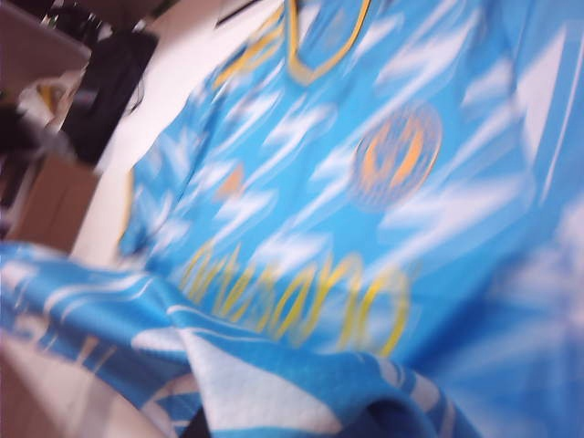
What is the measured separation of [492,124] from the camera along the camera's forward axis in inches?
9.81

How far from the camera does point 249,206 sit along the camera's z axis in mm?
395

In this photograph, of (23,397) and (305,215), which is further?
(23,397)

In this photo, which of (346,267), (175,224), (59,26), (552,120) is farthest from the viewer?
(59,26)

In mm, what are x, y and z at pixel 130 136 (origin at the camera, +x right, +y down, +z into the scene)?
(-285, -138, 709)

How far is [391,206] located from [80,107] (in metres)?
0.811

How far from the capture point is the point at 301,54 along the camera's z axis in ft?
1.385

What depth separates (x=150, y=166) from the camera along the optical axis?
59.8 cm

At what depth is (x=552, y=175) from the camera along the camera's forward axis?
216 mm

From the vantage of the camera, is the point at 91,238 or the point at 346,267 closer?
the point at 346,267

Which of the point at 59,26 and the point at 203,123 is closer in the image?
the point at 203,123

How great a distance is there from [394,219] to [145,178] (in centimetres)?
43.3

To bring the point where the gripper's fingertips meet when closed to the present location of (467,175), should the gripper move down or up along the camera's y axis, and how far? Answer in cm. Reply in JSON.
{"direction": "up", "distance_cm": 6.2}

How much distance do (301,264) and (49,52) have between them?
39.67 inches

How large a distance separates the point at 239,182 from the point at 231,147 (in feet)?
0.184

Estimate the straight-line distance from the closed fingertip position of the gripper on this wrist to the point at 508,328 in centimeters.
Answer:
16.0

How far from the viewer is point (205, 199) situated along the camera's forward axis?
457 mm

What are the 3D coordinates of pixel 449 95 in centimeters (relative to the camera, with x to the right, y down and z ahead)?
(10.1, -8.1, 27.5)

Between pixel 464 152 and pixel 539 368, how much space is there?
4.98 inches

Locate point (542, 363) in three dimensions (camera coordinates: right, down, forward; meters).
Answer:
(0.113, 0.067, 0.192)

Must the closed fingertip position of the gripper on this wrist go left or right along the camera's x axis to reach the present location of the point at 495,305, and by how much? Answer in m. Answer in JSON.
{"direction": "right", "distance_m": 0.111}

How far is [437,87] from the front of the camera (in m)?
0.286

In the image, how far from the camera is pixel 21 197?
2.344ft

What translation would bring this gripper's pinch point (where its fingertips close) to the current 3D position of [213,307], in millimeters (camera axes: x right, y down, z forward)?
(-68, 45, 283)

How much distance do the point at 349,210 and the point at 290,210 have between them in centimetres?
6.4

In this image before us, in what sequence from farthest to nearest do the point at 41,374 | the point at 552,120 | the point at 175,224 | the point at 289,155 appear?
the point at 41,374, the point at 175,224, the point at 289,155, the point at 552,120

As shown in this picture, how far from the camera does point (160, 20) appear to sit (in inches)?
31.47
